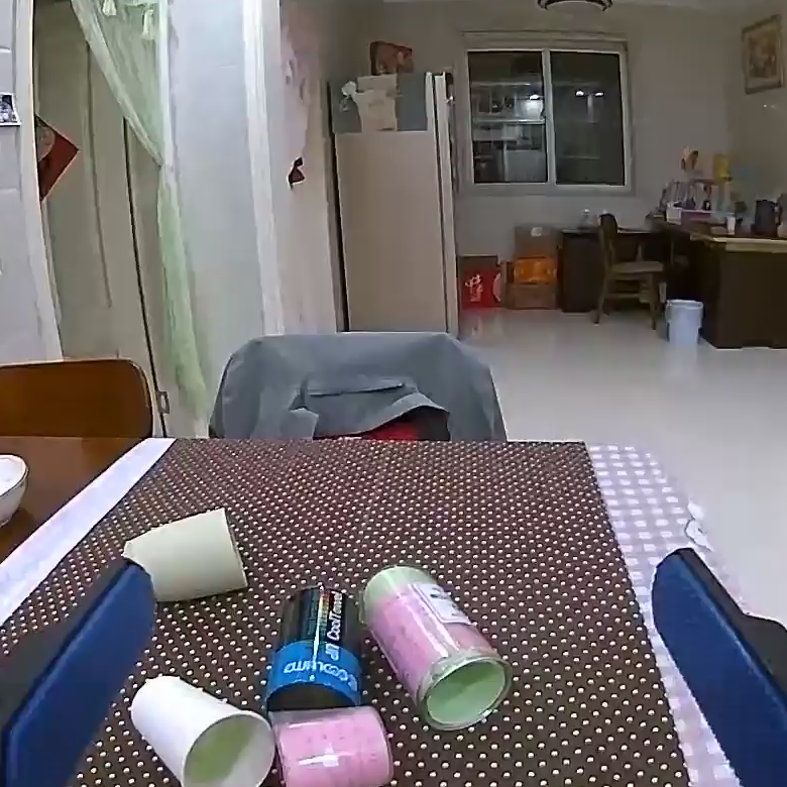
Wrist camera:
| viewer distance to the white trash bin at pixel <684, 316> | 3.629 m. |
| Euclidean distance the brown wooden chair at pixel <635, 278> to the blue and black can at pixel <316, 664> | 4.481 m. |
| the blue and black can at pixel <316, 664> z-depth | 0.381 m. |
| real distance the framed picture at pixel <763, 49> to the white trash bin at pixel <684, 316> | 2.215 m. |
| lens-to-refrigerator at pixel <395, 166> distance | 3.748 m. |
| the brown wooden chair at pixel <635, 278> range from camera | 4.377 m. |
